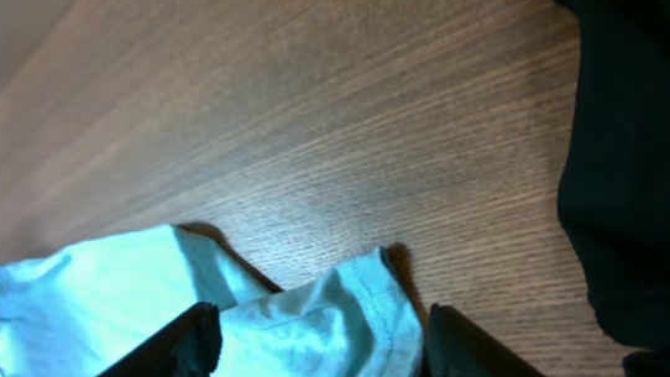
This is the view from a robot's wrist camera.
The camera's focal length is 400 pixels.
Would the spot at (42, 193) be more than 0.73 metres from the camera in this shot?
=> no
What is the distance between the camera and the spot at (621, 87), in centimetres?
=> The spot at (621, 87) sits about 11.9 centimetres away.
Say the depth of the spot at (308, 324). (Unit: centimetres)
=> It's 18.8 centimetres away.
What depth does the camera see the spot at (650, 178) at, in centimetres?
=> Approximately 12.3 centimetres.
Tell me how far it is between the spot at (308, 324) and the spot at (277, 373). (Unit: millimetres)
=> Roughly 38 millimetres.
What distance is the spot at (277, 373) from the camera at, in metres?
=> The spot at (277, 373) sits about 0.203 metres away.
